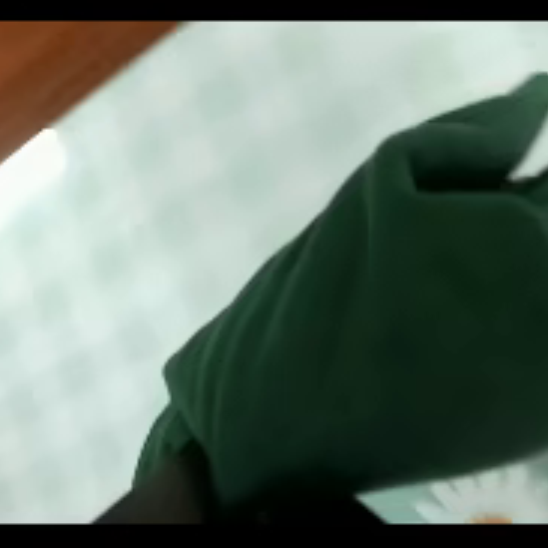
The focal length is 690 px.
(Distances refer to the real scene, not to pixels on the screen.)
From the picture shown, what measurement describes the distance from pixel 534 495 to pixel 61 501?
0.430 meters

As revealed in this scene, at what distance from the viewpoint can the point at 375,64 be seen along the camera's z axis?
0.559 m

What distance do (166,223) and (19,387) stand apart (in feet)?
0.778

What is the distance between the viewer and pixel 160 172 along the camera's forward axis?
24.78 inches

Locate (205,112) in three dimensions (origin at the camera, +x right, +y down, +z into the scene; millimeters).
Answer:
(-62, -145, 619)

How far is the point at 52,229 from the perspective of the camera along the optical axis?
67.4 centimetres

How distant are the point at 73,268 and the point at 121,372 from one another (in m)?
0.116

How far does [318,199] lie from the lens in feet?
1.858

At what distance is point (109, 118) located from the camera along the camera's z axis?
0.662 meters

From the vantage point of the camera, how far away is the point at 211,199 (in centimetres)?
61.0

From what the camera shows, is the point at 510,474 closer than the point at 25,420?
Yes

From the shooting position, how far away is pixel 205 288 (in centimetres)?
60.6

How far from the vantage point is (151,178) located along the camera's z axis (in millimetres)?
633

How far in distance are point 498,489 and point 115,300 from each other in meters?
0.368

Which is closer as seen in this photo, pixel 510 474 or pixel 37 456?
pixel 510 474

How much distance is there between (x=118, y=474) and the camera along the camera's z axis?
631 millimetres

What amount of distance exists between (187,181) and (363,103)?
16.9 cm

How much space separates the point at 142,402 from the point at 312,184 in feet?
0.829

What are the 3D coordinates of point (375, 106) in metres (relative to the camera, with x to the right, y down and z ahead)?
(0.079, -0.131, 0.553)

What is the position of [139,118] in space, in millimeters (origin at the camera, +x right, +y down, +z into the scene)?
(-127, -147, 648)
